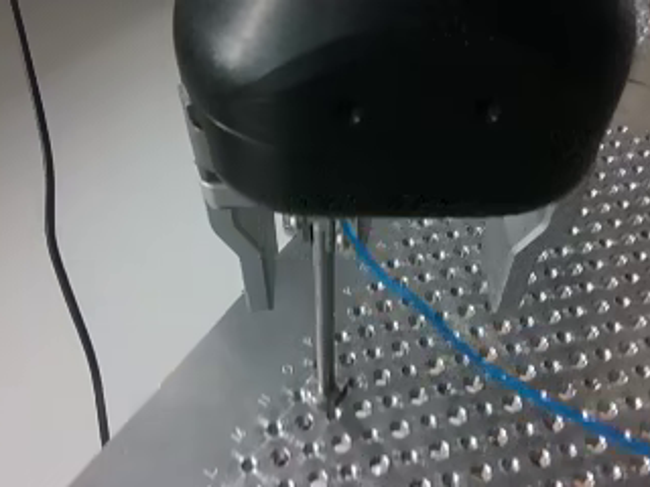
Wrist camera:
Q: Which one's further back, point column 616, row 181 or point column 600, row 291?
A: Point column 616, row 181.
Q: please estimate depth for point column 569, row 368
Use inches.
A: 12.1 inches.
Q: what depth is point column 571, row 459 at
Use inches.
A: 10.8 inches.
